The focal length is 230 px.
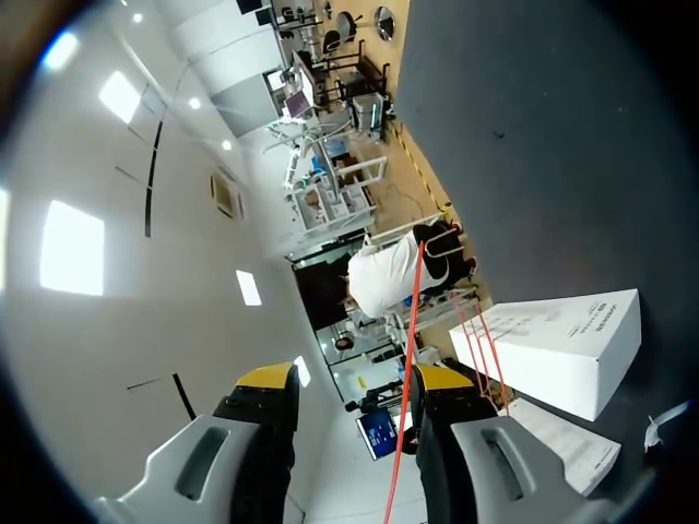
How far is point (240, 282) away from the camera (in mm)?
3308

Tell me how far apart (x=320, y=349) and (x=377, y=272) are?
199.79 inches

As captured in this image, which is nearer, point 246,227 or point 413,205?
point 413,205

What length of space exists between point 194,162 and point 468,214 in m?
3.773

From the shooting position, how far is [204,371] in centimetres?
173.9

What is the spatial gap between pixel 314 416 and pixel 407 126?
16.107 feet

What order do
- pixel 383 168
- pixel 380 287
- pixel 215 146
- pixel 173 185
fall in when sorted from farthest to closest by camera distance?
1. pixel 215 146
2. pixel 383 168
3. pixel 173 185
4. pixel 380 287

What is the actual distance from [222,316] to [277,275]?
281.3 cm

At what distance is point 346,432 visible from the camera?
384.4 centimetres

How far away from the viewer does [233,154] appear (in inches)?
168.86

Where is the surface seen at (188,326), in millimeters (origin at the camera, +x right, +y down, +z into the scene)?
(-1638, 590, 1775)

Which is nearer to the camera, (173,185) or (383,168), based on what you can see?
(173,185)

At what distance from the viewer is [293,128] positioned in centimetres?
431.4

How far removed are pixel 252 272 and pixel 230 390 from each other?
2340 mm

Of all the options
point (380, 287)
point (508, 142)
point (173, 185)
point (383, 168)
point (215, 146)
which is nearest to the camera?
point (508, 142)

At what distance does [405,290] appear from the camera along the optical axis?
136.4cm

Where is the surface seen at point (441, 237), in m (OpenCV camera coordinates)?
(0.478, -0.163, 1.203)

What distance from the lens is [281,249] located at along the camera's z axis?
4.768m

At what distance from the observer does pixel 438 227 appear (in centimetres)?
127.8

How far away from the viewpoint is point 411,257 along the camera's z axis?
4.339ft

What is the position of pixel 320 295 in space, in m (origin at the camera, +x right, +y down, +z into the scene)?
(-0.327, 0.268, 2.150)

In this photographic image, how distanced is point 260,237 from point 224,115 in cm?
323.7
